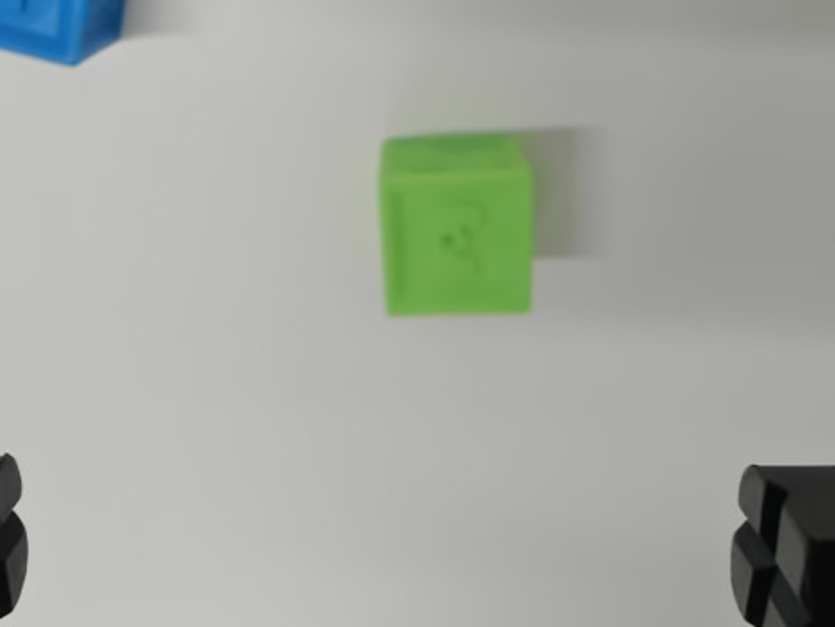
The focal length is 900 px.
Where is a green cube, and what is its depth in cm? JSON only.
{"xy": [458, 207], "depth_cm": 31.4}
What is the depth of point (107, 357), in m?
0.394
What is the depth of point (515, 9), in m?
0.339
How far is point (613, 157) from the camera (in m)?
0.358
